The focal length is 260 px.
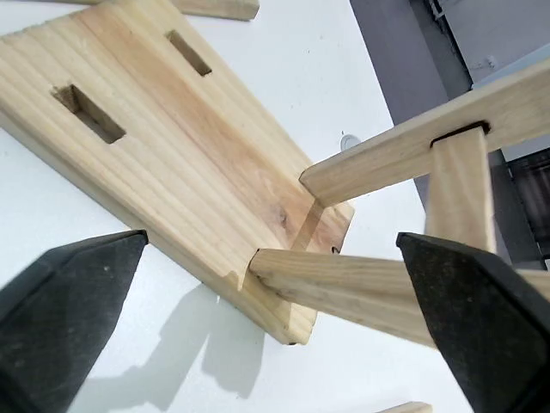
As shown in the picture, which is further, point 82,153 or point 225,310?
point 225,310

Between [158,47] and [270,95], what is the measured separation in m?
0.116

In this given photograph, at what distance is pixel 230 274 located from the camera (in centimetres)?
16.5

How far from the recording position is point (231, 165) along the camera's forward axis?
7.37 inches

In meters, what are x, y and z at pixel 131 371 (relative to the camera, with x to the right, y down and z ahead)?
(-0.076, 0.080, 0.139)

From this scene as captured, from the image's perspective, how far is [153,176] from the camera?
0.152m

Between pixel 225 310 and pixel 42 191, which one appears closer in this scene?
pixel 42 191

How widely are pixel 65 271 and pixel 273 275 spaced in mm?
116

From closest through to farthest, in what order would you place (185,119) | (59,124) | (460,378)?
1. (460,378)
2. (59,124)
3. (185,119)

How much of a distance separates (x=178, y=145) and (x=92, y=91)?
0.052 meters

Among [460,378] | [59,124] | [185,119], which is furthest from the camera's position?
[185,119]

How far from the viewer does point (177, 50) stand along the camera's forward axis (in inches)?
7.46

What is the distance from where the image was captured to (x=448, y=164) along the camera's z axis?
14.5 centimetres

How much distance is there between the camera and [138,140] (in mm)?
153

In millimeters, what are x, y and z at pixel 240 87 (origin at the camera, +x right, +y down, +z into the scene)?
(-28, -111, 215)

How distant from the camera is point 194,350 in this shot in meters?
0.159

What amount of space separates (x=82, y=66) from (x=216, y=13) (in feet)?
0.518

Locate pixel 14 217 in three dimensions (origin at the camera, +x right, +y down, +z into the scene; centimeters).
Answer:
(-12.7, -0.2, 12.7)

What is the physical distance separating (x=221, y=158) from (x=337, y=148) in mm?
179

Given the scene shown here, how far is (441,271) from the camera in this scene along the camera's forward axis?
0.074m

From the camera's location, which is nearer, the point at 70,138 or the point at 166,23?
the point at 70,138

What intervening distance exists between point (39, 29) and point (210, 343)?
8.06 inches

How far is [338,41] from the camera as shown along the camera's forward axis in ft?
1.290
